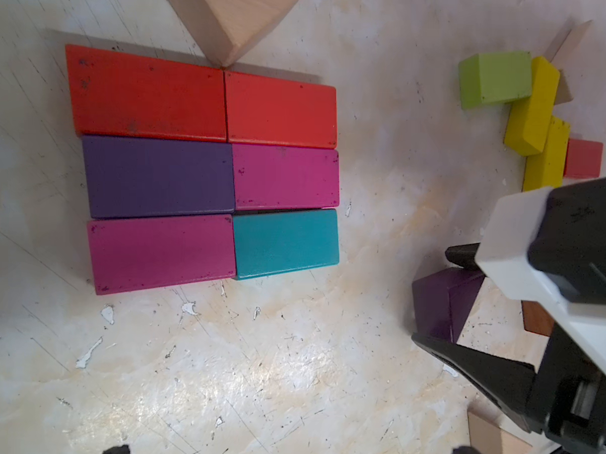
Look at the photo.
The magenta block at [166, 250] is how far from the camera, in cm? Round it. Digits only.

15

Can u tell how long the on-edge red block at [136, 95] is
[cm] Round it. Digits only.

6

Can you estimate how long the magenta block at [166, 250] is, in cm? Round it. Digits only.

6

